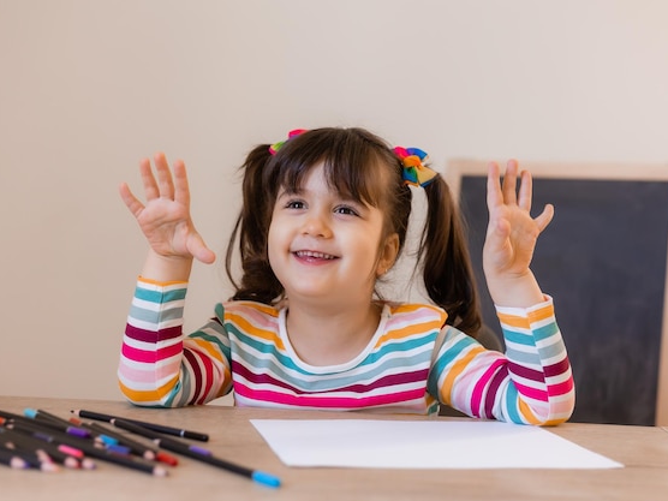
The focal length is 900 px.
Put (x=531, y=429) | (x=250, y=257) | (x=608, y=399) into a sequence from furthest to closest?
(x=608, y=399), (x=250, y=257), (x=531, y=429)

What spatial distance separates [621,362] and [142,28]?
1.56 metres

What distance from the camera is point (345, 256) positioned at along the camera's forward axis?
4.03 ft

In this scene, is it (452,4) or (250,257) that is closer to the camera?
(250,257)

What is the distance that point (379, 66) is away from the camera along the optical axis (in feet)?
8.06

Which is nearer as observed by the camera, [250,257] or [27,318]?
[250,257]

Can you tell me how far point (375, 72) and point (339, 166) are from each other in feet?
4.15

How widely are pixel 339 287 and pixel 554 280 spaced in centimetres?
125

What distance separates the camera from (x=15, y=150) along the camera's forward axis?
2.47 m

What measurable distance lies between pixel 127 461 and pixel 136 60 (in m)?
1.94

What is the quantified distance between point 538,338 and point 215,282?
153cm

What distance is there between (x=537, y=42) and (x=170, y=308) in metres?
1.66

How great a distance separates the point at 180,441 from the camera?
808 mm

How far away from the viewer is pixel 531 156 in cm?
246

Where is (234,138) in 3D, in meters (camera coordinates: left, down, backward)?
(0.27, -0.31, -2.48)

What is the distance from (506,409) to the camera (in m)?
1.13

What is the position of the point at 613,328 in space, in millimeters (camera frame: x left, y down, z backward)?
(-727, 203, -2336)

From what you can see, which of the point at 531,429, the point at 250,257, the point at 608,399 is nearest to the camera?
the point at 531,429

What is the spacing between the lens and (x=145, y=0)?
8.05 ft

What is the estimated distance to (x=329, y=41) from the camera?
8.06ft

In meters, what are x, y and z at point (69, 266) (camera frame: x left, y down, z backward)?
(0.74, 0.04, -2.51)

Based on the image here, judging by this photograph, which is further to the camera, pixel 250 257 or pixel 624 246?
pixel 624 246

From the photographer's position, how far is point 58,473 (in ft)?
2.19
